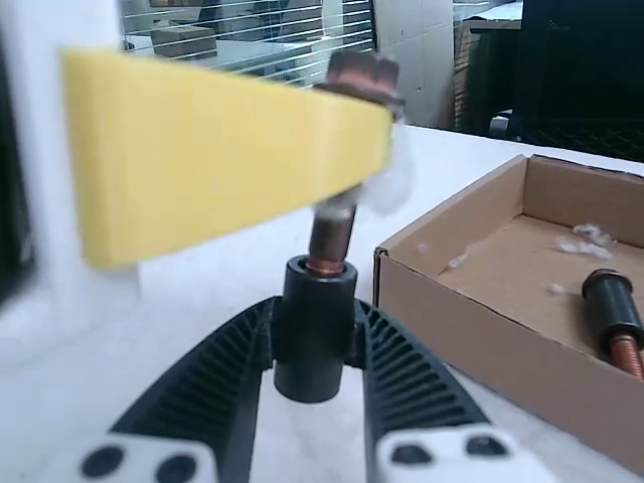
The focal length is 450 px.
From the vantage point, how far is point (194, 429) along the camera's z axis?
3.18 inches

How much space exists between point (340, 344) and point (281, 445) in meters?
0.071

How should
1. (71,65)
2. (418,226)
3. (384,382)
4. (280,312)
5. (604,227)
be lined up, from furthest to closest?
(604,227) → (418,226) → (280,312) → (384,382) → (71,65)

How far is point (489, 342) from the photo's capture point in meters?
0.180

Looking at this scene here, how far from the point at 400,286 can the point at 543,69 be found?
1.926ft

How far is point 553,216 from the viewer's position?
300mm

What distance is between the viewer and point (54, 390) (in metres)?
0.193

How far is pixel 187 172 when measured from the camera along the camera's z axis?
0.061m

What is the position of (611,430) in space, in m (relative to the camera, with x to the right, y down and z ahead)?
(0.097, 0.065, 0.156)

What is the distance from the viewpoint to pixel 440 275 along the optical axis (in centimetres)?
25.4

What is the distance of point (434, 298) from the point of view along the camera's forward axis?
19.2 cm

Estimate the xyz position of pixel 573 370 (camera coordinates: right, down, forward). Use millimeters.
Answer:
(84, 45, 158)

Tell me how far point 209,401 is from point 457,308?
0.122m

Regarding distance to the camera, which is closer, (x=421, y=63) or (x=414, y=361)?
(x=414, y=361)

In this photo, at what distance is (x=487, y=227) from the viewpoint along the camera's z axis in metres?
0.285

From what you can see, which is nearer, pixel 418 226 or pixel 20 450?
pixel 20 450

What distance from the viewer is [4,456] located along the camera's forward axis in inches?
6.56

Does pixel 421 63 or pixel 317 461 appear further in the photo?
pixel 421 63

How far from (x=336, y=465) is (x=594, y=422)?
0.301 ft

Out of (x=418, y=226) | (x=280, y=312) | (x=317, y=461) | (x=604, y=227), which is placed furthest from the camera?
(x=604, y=227)

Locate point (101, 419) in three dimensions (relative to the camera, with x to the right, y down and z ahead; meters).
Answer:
(-0.091, 0.070, 0.180)

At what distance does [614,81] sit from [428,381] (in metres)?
0.685

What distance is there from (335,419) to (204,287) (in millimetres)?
112
